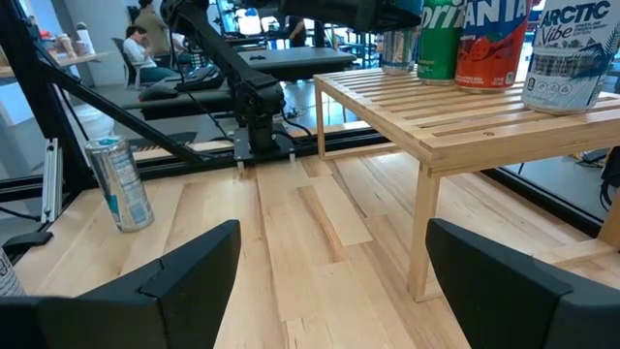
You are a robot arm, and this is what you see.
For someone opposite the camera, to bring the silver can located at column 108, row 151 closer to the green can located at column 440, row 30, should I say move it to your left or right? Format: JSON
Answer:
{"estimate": "left"}
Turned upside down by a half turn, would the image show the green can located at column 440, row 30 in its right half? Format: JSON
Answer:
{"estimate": "no"}
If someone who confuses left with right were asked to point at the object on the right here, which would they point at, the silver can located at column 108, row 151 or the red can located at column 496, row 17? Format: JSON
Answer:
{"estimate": "the silver can"}
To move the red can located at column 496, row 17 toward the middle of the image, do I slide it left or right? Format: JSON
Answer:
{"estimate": "left"}
